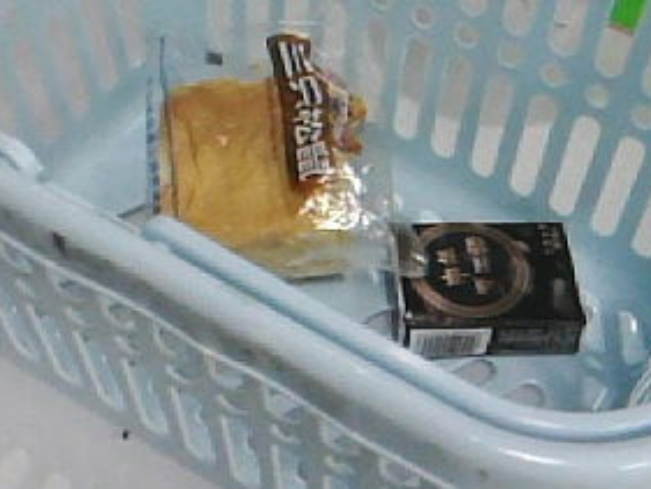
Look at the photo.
Q: what depth is the surface at (140, 8) at
I need it in inches. Use a full sentence.
A: Looking through the camera, the surface at (140, 8) is about 19 in away.
Q: 8 in: is the surface at (3, 443) farther than that from the camera? (yes/no)
A: Yes
Q: Find the depth of the surface at (578, 464). I need it in inches. Use a full sentence.
A: The distance from the camera to the surface at (578, 464) is 9 in.
